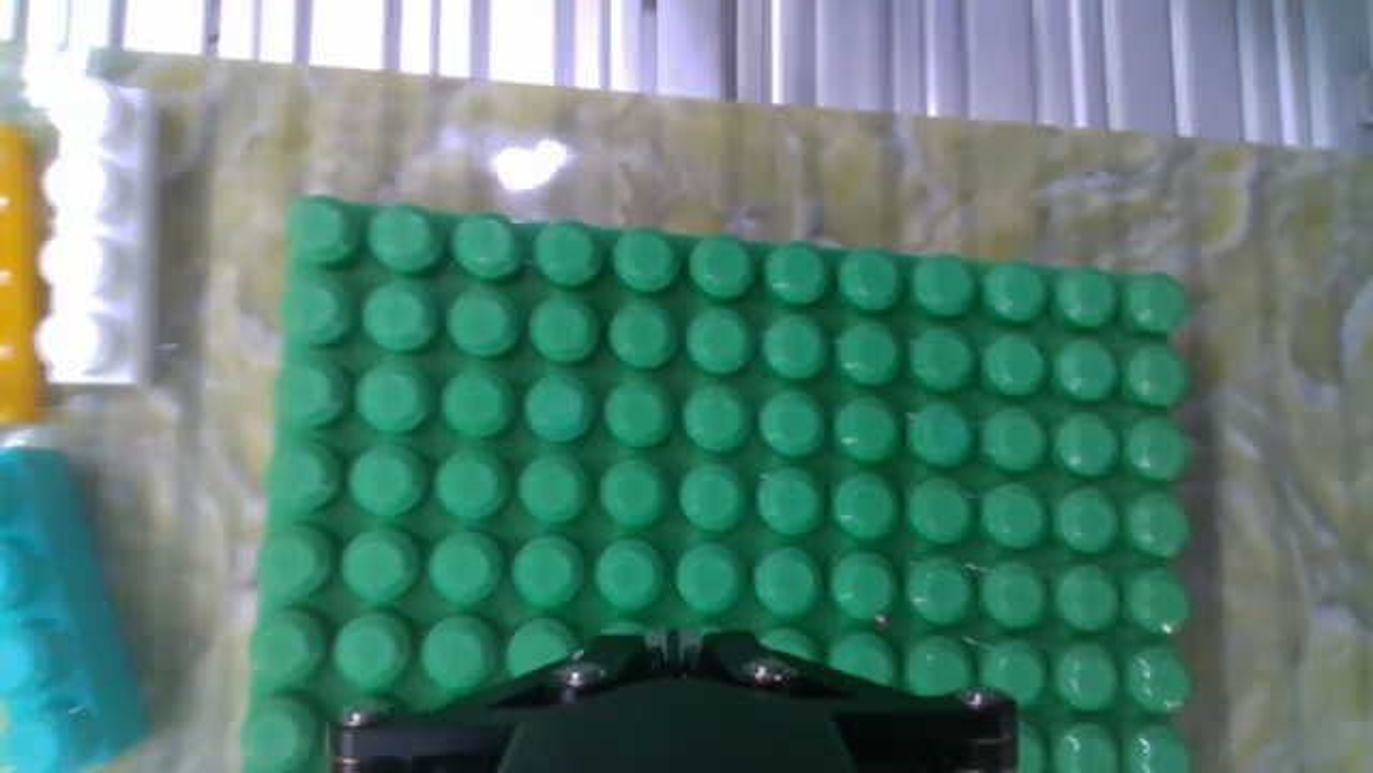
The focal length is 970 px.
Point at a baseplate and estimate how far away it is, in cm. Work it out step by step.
Pixel: (831, 449)
Edges: (267, 484), (1168, 484)
Span in pixels = 1168 − 267 = 901 px
Actual span ≈ 37.0 cm
Distance from the camera = focal length × actual span / span in pixels = 970 × 37.0 / 901 = 39.8 cm
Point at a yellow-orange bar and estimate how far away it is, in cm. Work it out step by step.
Pixel: (22, 376)
Edges: (20, 134), (20, 421)
Span in pixels = 421 − 134 = 287 px
Actual span ≈ 12.5 cm
Distance from the camera = focal length × actual span / span in pixels = 970 × 12.5 / 287 = 42.2 cm
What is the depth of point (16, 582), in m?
0.356
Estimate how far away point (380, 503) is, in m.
0.369
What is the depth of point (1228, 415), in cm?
49.7
